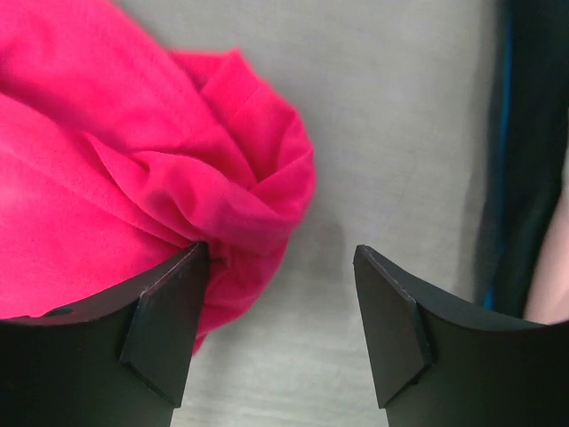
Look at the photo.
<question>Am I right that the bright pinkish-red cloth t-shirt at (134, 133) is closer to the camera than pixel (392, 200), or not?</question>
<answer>Yep</answer>
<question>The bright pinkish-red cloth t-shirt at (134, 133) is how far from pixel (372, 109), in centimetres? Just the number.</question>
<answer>10.8</answer>
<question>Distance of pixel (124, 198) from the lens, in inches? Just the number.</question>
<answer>5.5</answer>
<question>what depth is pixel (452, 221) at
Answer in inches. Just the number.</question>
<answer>7.0</answer>
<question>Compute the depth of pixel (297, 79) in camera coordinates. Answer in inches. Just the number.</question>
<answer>6.4</answer>
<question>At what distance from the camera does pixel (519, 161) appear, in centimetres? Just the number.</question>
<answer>16.3</answer>
